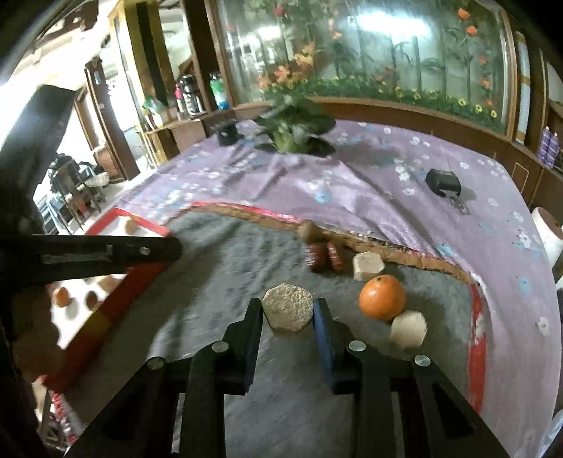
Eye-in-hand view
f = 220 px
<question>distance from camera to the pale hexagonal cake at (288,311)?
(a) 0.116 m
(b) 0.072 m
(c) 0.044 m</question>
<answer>(a)</answer>
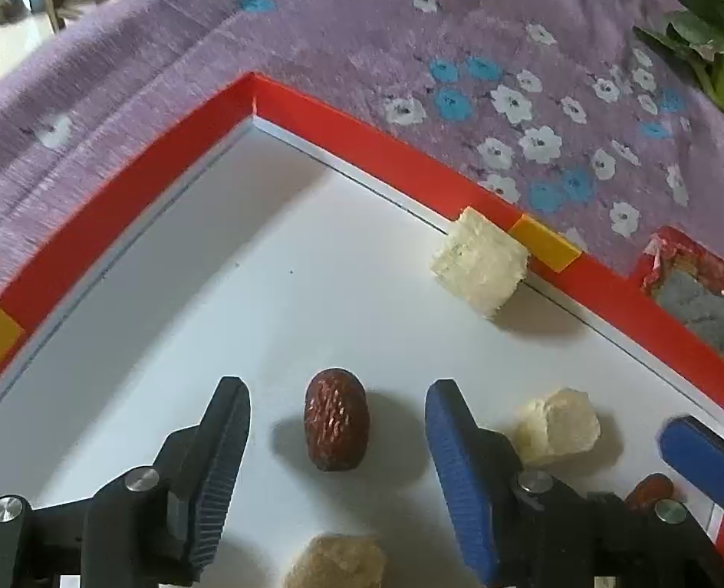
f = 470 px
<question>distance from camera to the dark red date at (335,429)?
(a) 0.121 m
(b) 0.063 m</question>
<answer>(a)</answer>
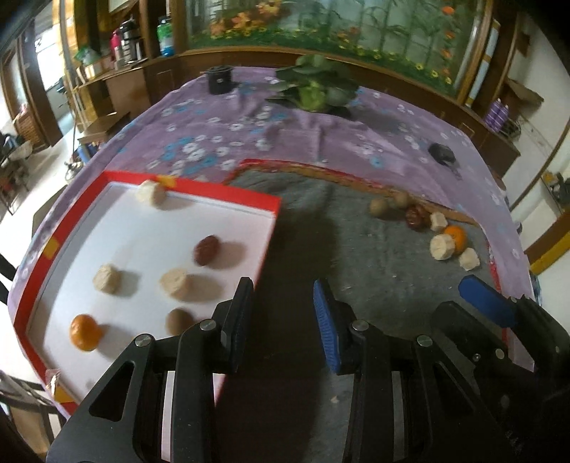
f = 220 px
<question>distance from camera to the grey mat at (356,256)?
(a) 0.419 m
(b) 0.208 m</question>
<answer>(b)</answer>
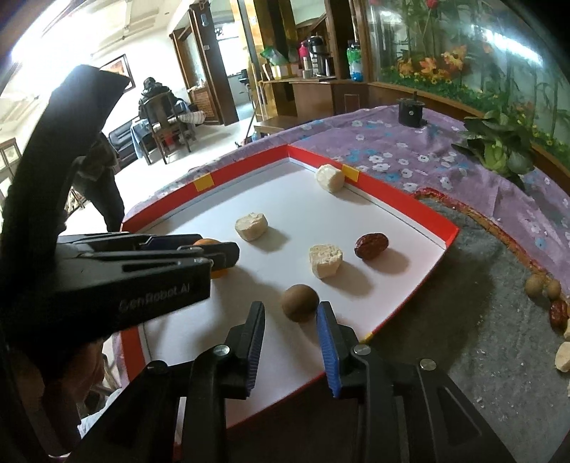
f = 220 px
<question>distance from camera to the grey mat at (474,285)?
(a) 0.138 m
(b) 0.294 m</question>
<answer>(a)</answer>
